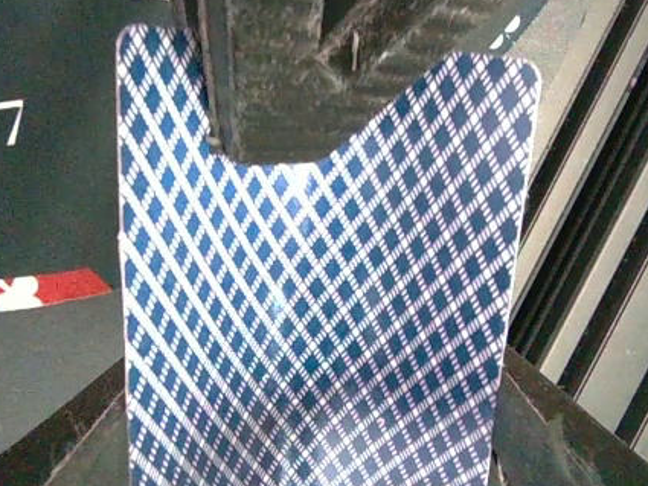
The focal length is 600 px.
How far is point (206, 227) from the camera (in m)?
0.074
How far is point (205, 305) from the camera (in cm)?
7.6
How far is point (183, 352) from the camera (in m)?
0.077
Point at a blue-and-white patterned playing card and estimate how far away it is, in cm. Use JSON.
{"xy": [314, 306], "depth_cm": 7.9}
